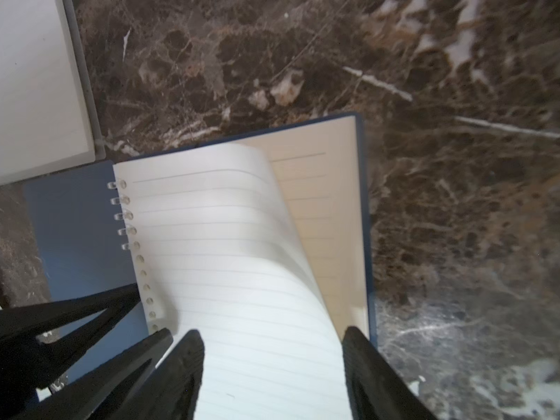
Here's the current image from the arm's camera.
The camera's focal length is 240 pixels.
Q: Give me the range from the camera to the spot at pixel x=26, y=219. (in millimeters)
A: 219 mm.
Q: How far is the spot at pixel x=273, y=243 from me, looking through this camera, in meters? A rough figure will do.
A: 0.12 m.
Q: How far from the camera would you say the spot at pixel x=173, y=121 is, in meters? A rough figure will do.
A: 0.14 m.
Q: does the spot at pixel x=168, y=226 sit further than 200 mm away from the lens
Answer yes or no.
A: No.
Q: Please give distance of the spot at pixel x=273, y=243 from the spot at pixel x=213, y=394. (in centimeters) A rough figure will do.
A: 12 cm.
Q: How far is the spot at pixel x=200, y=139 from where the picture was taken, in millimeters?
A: 133 mm.
